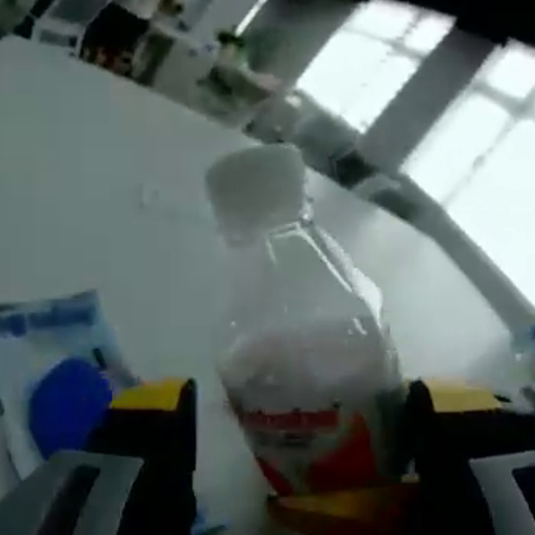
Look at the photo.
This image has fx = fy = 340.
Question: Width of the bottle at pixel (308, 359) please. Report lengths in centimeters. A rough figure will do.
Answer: Around 5 centimeters across.

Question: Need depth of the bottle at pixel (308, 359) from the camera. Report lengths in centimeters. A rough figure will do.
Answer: The camera is 8 centimeters from the bottle at pixel (308, 359).

